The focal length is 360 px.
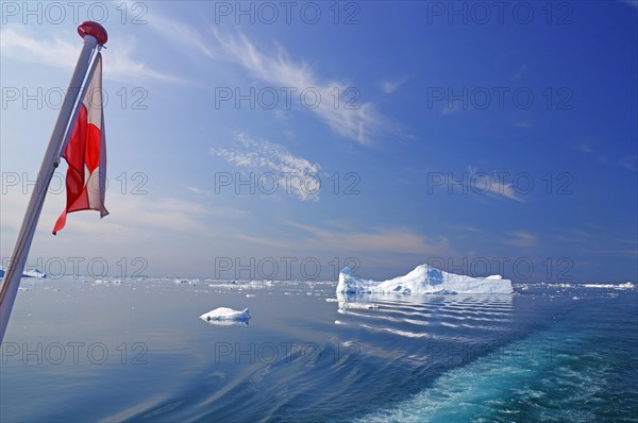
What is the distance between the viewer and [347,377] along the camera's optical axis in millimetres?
17062

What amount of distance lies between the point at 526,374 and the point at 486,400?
5.47 metres

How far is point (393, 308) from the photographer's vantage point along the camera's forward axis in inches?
2138

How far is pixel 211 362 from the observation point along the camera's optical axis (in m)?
19.8

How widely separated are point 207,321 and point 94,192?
36506 millimetres

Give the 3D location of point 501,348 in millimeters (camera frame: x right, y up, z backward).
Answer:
(12617, -9454, -25094)

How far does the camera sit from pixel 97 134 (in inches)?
192

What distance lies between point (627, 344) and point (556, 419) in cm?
2037

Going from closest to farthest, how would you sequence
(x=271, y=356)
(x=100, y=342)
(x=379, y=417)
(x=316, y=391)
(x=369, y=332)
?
(x=379, y=417) → (x=316, y=391) → (x=271, y=356) → (x=100, y=342) → (x=369, y=332)

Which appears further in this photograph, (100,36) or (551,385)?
(551,385)

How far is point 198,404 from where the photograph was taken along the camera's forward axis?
1324cm

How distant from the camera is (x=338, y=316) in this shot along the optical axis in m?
44.9

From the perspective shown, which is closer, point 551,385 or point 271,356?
point 551,385

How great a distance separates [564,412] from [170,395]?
14199 millimetres

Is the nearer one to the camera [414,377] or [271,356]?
[414,377]

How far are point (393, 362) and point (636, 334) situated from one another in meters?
25.3

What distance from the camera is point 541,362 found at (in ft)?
67.2

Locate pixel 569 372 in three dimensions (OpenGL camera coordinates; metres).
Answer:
(12.51, -8.05, -18.12)

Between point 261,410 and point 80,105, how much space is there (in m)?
11.5

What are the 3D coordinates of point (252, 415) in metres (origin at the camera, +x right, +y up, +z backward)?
(-2.21, -6.76, -12.05)

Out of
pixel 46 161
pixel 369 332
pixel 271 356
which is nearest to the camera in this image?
pixel 46 161

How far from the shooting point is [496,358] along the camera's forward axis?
21.6 meters

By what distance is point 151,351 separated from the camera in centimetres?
2336
